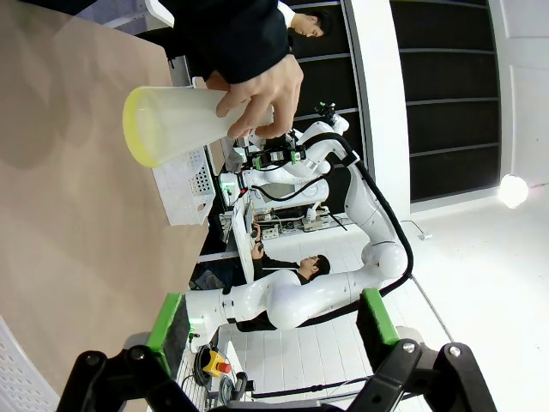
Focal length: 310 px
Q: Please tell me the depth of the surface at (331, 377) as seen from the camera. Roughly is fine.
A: 102 inches.
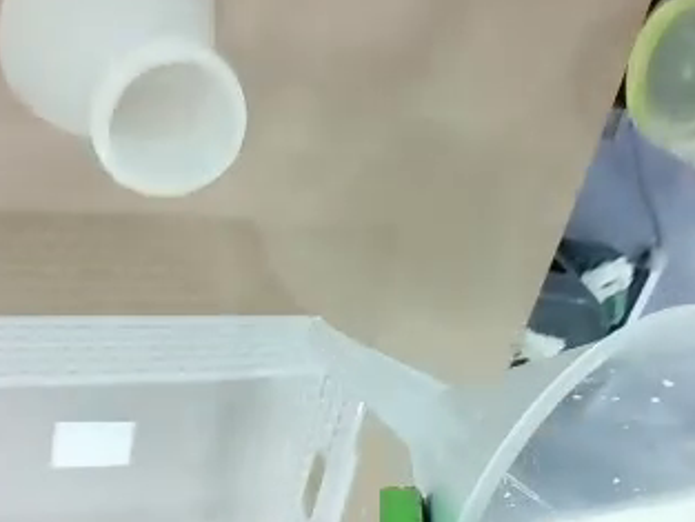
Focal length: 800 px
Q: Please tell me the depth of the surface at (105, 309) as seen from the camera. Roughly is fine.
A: 17 inches.
